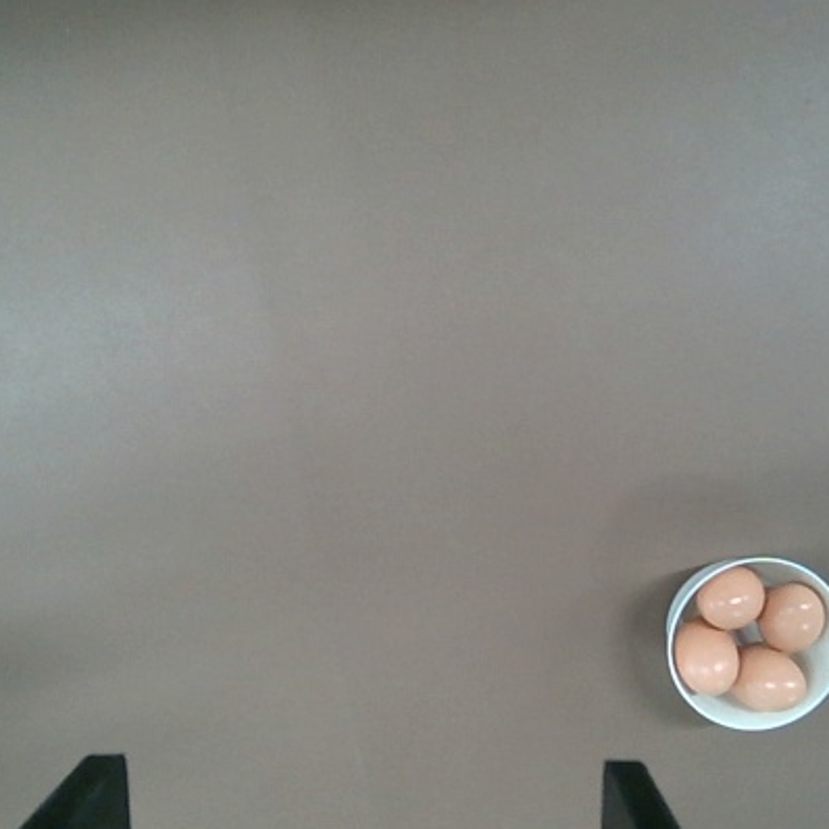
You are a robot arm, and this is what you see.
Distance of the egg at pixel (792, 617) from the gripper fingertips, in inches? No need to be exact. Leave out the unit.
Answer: 17
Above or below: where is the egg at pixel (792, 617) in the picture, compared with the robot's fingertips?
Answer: above
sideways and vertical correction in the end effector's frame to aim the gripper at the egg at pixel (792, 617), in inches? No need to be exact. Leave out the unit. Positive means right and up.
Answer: (10, -3)
